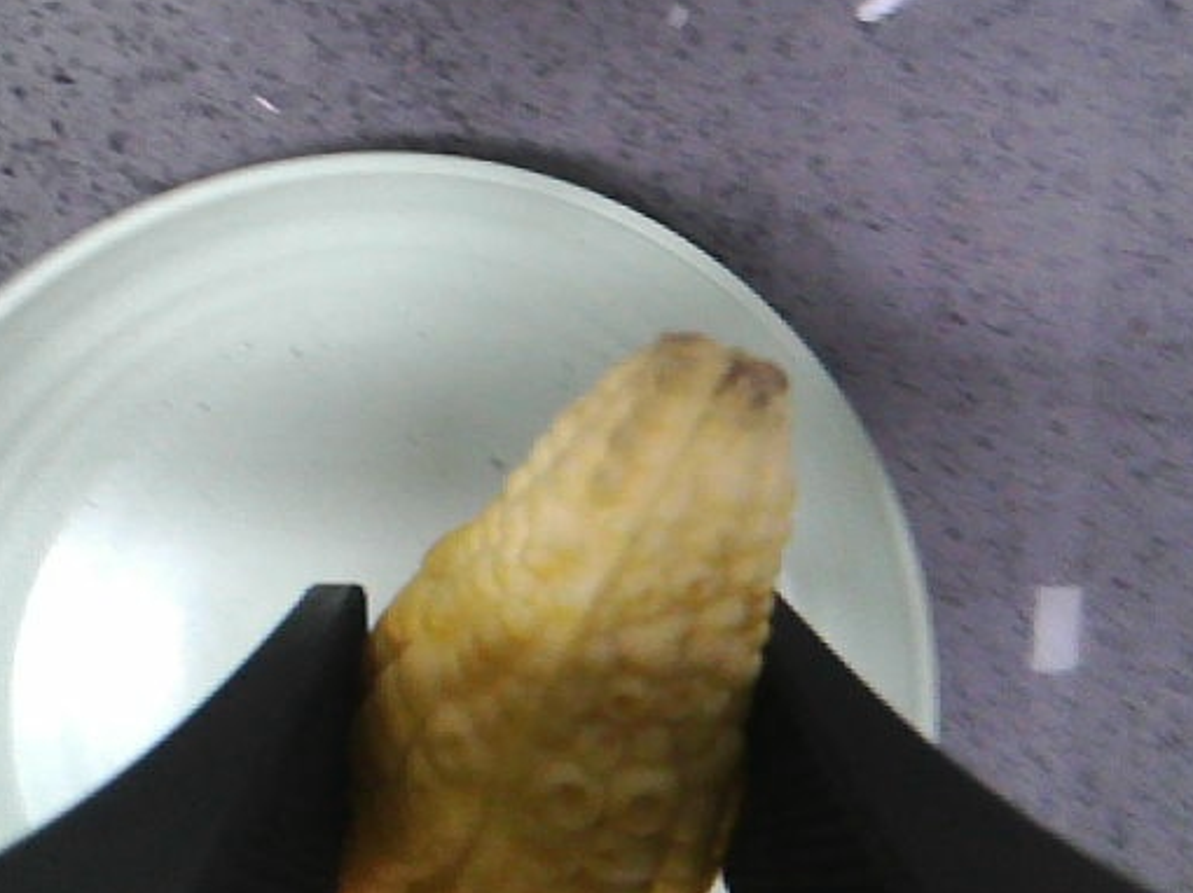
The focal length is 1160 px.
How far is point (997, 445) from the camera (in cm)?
26.6
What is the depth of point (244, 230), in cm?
20.5
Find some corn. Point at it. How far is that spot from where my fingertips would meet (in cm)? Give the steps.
Where the fingertips would meet: pixel (554, 671), depth: about 12.0 cm
Corn: pixel (560, 669), depth: about 9.8 cm
Ahead = object depth - fingertip depth = 9.8 - 12.0 = -2.2 cm
Right of the fingertips: about 0.0 cm
Down from the fingertips: about -0.6 cm
Straight-line distance = sqrt(ahead^2 + right^2 + down^2) = sqrt((-2.2)^2 + 0.0^2 + (-0.6)^2) = 2.3 cm
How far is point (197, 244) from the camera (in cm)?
20.3
